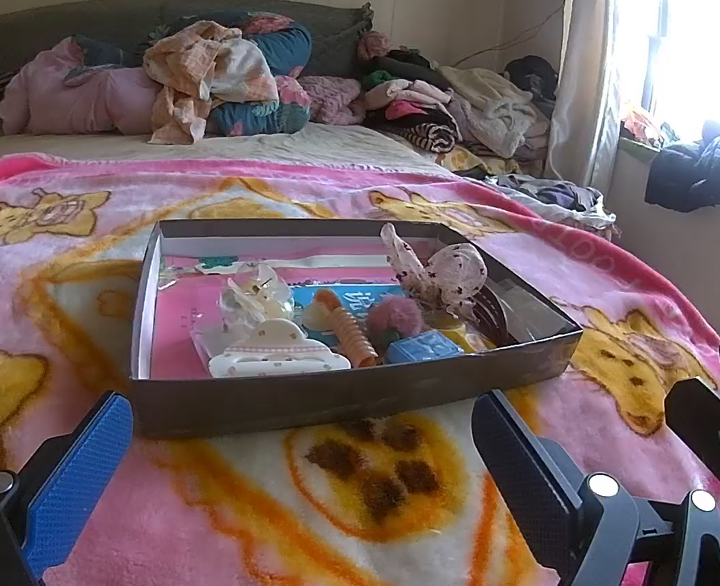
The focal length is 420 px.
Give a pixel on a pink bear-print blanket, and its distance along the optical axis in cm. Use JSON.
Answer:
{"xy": [233, 543], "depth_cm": 15.0}

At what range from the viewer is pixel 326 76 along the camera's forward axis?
1.848 metres

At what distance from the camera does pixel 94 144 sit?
0.914 m

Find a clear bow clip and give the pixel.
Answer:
(256, 291)

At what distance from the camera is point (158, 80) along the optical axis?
1.022 metres

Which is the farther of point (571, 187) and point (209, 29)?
point (571, 187)

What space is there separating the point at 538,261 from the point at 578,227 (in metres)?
0.970

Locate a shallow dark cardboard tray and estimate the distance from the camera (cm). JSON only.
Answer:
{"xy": [355, 403], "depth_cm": 22.1}

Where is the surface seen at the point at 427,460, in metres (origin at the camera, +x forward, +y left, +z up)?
(0.210, -0.038, -0.089)

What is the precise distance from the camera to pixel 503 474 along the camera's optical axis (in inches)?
3.72

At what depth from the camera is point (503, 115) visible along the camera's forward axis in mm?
1650

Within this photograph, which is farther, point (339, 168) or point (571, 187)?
point (571, 187)

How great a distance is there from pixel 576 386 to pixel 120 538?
0.302 metres

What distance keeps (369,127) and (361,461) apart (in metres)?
1.742

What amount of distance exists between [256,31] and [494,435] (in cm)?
153.5

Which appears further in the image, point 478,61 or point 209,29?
point 478,61

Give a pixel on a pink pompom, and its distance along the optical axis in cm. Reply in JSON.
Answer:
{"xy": [389, 325], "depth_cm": 27.6}

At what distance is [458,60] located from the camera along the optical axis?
2242 mm

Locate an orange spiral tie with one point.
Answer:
(355, 335)

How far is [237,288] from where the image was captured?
0.793 ft

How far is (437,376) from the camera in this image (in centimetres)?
23.4

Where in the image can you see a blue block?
[427, 352]

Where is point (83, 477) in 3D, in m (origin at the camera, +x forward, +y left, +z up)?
(0.071, 0.059, -0.042)
